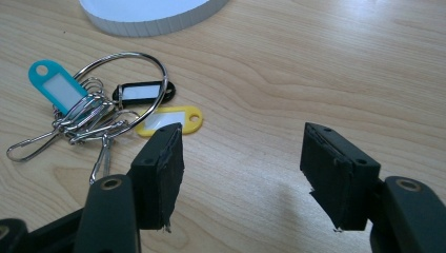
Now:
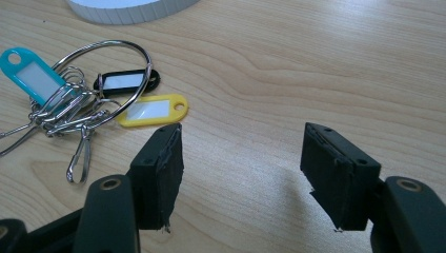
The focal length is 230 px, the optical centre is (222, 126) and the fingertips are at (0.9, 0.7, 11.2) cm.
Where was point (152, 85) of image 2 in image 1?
[169, 97]
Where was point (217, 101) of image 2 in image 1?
[230, 114]
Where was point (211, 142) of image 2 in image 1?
[225, 153]
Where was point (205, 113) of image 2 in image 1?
[219, 125]
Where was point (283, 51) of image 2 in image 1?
[293, 66]
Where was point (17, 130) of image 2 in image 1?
[41, 137]
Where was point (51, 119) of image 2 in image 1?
[72, 127]
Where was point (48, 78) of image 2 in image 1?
[72, 89]
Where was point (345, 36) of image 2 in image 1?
[352, 53]
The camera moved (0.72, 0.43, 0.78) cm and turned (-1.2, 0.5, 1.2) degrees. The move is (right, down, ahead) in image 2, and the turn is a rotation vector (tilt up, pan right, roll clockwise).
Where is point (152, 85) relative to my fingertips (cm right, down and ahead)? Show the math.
Match in image 1: (169, 97)
Lens distortion: small
Without the rotation = (169, 97) rotated by (1.2, -0.5, -1.2) degrees = (166, 93)
Shift in x = 166 - 152 = 14 px
Pixels from centre = 166 - 222 = -56 px
Depth = (focal length * move right - pixels from centre * move ahead) / shift = (230 * 0.72 - (-56) * 0.78) / 14 = (165.6 - (-43.68)) / 14 = 209.28 / 14 = 14.9 cm
Right of the camera = (x - centre x) * depth / focal length = (152 - 222) * 14.9 / 230 = -4.5 cm
Down from the camera = (y - centre y) * depth / focal length = (85 - 126) * 14.9 / 230 = -2.7 cm
Offset = (right, down, depth) - fingertips = (-4.5, -2.7, 14.9) - (0.9, 0.7, 11.2) = (-5.4, -3.4, 3.7) cm
Between the fingers? no
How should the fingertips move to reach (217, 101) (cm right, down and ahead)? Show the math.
Match in image 1: (230, 114)
Lens distortion: small
Without the rotation = (230, 114) rotated by (1.2, -0.5, -1.2) degrees = (228, 109)
Shift in x = 228 - 217 = 11 px
Pixels from centre = 228 - 222 = 6 px
Depth = (focal length * move right - pixels from centre * move ahead) / shift = (230 * 0.72 - 6 * 0.78) / 11 = (165.6 - 4.68) / 11 = 160.92 / 11 = 14.6 cm
Right of the camera = (x - centre x) * depth / focal length = (217 - 222) * 14.6 / 230 = -0.3 cm
Down from the camera = (y - centre y) * depth / focal length = (101 - 126) * 14.6 / 230 = -1.6 cm
Offset = (right, down, depth) - fingertips = (-0.3, -1.6, 14.6) - (0.9, 0.7, 11.2) = (-1.2, -2.3, 3.4) cm
Between the fingers? no
